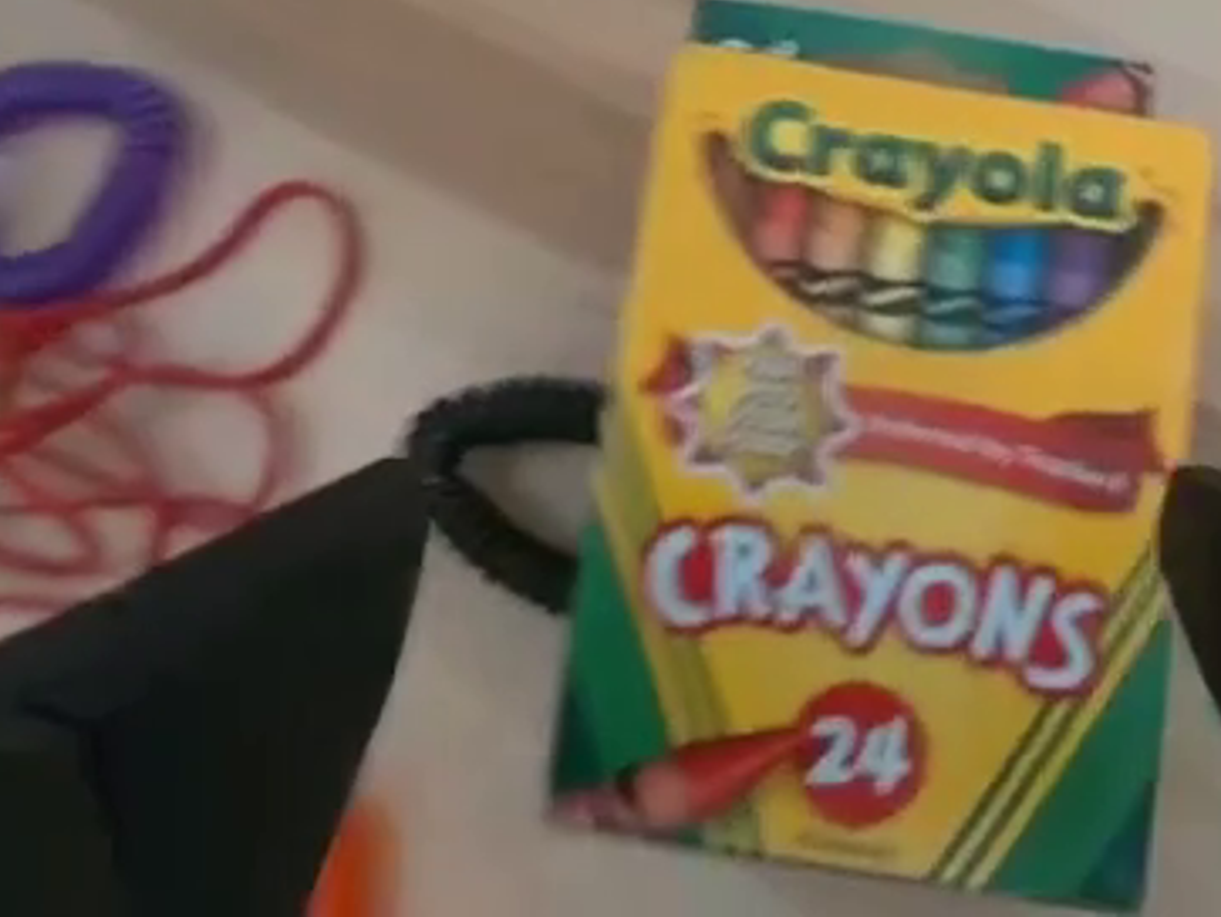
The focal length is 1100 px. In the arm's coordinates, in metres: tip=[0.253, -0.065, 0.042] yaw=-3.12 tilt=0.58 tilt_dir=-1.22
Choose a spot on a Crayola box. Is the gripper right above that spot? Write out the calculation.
Crayola box: at (865, 696)
Going straight down, the gripper lands at: (833, 506)
Offset right in the image ~ 0.003 m
Offset up in the image ~ -0.021 m
Image right, in the arm's axes = (cos(yaw), sin(yaw)) = (cos(-3.12), sin(-3.12)) = (-1.000, -0.022)
Image up, in the arm's axes = (-sin(yaw), cos(yaw)) = (0.022, -1.000)
Move = offset right * image right + offset up * image up = 0.003 * (-1.000, -0.022) + (-0.021) * (0.022, -1.000) = (-0.003, 0.021) m
Goal = tip + move = (0.253, -0.065) + (-0.003, 0.021) = (0.250, -0.044) m
Length of the move = sqrt((-0.003)**2 + 0.021**2) = 0.021 m
Lined up (within 0.02 m)? 0.021 >= 0.02, so no
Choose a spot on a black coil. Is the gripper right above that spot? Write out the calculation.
Black coil: at (521, 409)
Going straight down, the gripper lands at: (833, 506)
Offset right in the image ~ -0.051 m
Offset up in the image ~ 0.015 m
Image right, in the arm's axes = (cos(yaw), sin(yaw)) = (cos(-3.12), sin(-3.12)) = (-1.000, -0.022)
Image up, in the arm's axes = (-sin(yaw), cos(yaw)) = (0.022, -1.000)
Move = offset right * image right + offset up * image up = -0.051 * (-1.000, -0.022) + 0.015 * (0.022, -1.000) = (0.051, -0.014) m
Goal = tip + move = (0.253, -0.065) + (0.051, -0.014) = (0.304, -0.079) m
Length of the move = sqrt(0.051**2 + (-0.014)**2) = 0.053 m
Lined up (within 0.02 m)? 0.053 >= 0.02, so no
